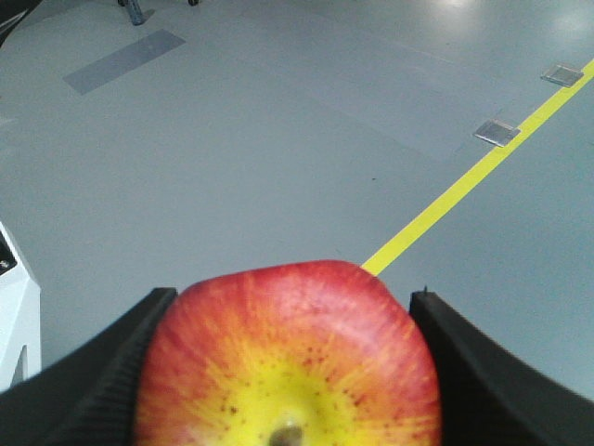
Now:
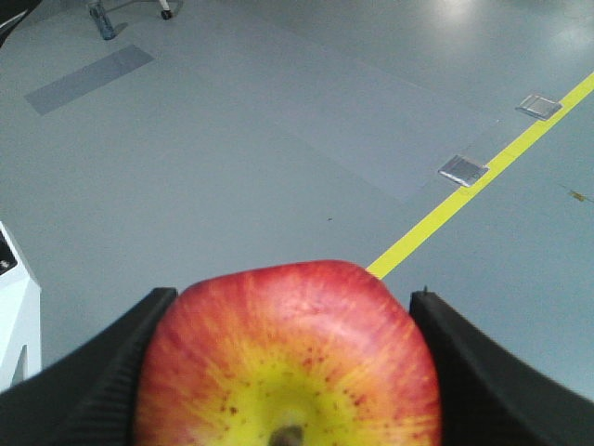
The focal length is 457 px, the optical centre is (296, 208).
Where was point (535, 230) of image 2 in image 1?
[569, 183]
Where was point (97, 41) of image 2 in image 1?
[128, 26]
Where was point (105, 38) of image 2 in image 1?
[134, 23]
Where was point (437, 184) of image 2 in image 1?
[473, 145]
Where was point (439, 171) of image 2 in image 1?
[474, 134]
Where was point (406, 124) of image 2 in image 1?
[436, 94]
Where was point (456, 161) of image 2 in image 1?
[488, 124]
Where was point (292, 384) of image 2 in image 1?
moved
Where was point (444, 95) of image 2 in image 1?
[470, 66]
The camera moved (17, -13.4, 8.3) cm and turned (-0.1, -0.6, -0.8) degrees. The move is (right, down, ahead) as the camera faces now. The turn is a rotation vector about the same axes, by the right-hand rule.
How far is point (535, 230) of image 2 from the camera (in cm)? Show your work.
In image 1: (569, 183)
Lens distortion: small
Corrected for the turn = (569, 183) rotated by (0.1, 0.6, 0.8) degrees = (576, 186)
Disparity in y = 186 - 230 = -44 px
Pixels from centre = 186 - 208 = -22 px
Depth = (focal length * move down - pixels from centre * move ahead) / disparity = (457 * (-13.4) - (-22) * 8.3) / (-44) = (-6123.8 - (-182.6)) / (-44) = -5941.2 / (-44) = 135.0 cm
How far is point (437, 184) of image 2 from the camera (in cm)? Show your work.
In image 1: (473, 145)
Lens distortion: small
Corrected for the turn = (473, 145) rotated by (0.1, 0.6, 0.8) degrees = (479, 146)
Disparity in x = 479 - 437 = 42 px
Pixels from centre = 479 - 296 = 183 px
Depth = (focal length * move right - pixels from centre * move ahead) / disparity = (457 * 17 - 183 * 8.3) / 42 = (7769 - 1518.9) / 42 = 6250.1 / 42 = 148.8 cm
